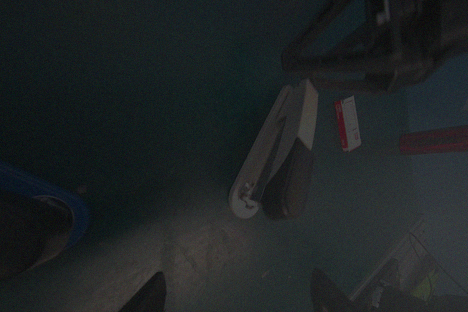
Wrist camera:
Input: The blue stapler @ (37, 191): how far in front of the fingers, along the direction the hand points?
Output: 3.3 cm
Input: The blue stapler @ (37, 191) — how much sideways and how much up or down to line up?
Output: 11.8 cm to the left and 3.1 cm up
